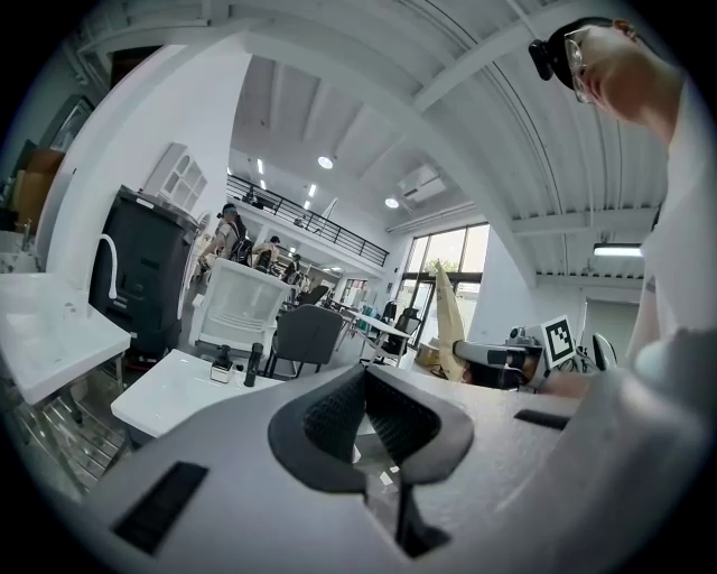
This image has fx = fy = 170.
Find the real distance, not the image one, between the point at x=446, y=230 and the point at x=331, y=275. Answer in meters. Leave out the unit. 4.702
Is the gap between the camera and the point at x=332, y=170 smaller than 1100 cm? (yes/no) Yes.
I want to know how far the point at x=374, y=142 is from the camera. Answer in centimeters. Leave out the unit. 385.7
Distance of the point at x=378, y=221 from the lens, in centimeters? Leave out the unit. 681.0
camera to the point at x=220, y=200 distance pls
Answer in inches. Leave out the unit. 107.8
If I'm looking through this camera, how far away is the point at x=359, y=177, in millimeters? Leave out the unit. 5394
